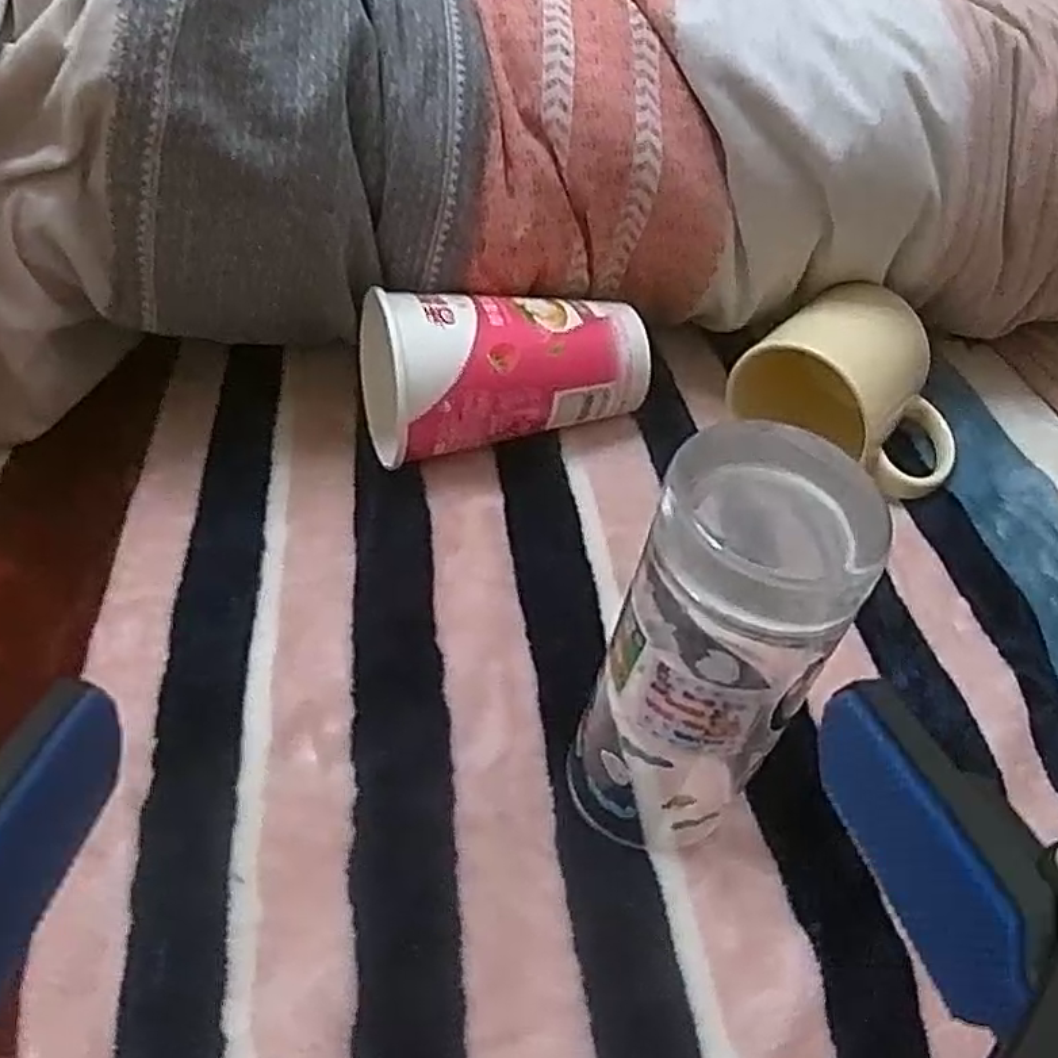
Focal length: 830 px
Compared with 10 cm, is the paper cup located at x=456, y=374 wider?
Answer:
no
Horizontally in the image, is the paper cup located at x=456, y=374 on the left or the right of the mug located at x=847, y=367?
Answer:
left
